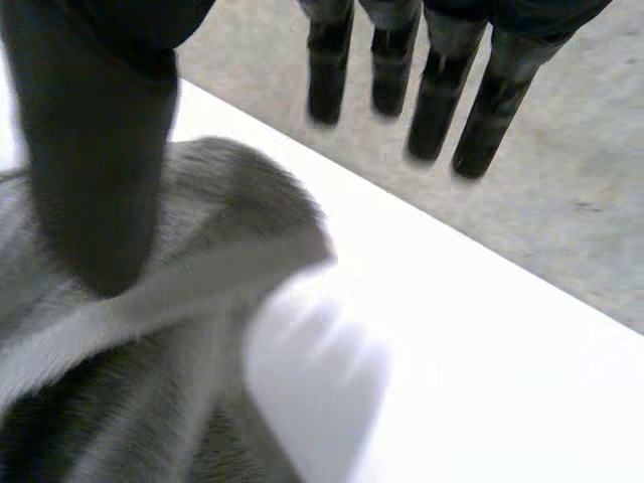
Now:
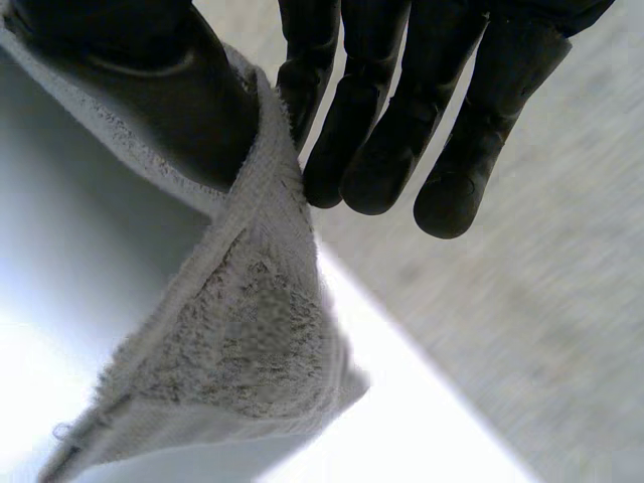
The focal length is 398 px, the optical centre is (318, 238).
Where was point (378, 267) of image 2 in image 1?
[388, 161]
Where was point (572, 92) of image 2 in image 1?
out of view
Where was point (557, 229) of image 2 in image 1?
[565, 54]
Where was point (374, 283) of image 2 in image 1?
[389, 179]
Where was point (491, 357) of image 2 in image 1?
[527, 212]
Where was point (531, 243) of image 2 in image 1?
[540, 79]
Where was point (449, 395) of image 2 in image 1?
[495, 262]
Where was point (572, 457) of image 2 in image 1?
[631, 281]
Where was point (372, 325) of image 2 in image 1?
[400, 219]
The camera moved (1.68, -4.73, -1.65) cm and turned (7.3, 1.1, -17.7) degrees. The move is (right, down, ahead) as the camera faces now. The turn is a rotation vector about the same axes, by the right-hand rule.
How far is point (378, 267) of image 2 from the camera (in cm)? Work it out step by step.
Match in image 1: (388, 161)
Lens distortion: small
Without the rotation = (388, 161) rotated by (-7.3, -1.1, 17.7) degrees = (391, 235)
Disparity in y = 235 - 267 = -32 px
Pixels from centre = 235 - 238 = -3 px
Depth = (focal length · move down - pixels from centre · move ahead) / disparity = (398 · (-4.73) - (-3) · (-1.65)) / (-32) = (-1882.54 - 4.95) / (-32) = -1887.49 / (-32) = 59.0 cm
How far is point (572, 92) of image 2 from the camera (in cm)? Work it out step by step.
Match in image 1: out of view, so can't triangulate
Estimated depth ≈ 46.2 cm
